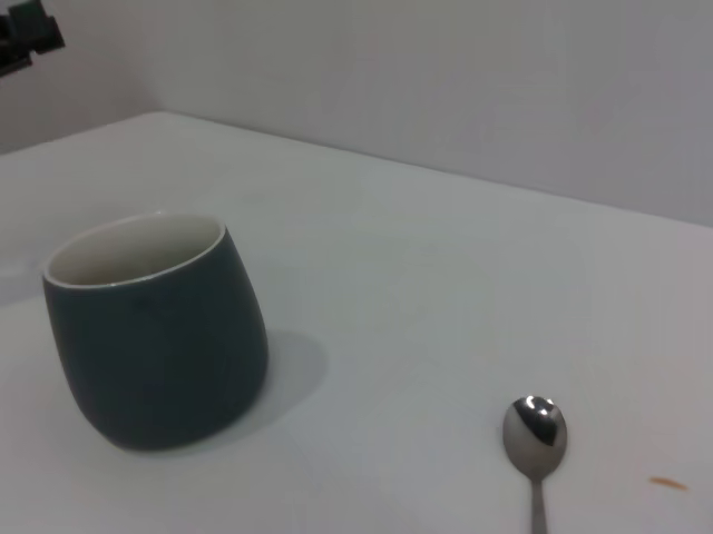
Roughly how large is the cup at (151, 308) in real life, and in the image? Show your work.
Actual size ~ 11.3 cm
Edge pixels: (122, 220), (195, 440)
Size in the image = sqrt((195 - 122)**2 + (440 - 220)**2) = 232 px
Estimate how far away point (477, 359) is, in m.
0.340
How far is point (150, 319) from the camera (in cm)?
27.9
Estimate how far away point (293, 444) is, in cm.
30.3
